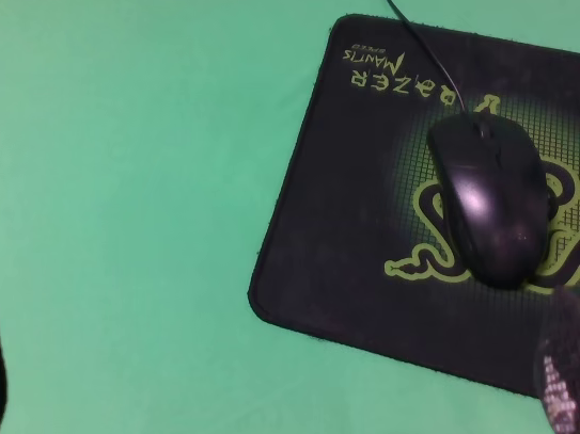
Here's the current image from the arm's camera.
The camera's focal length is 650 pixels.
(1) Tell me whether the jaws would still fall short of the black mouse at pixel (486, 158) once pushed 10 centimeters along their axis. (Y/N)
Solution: Y.
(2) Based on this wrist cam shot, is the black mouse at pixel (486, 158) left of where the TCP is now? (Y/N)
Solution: N.
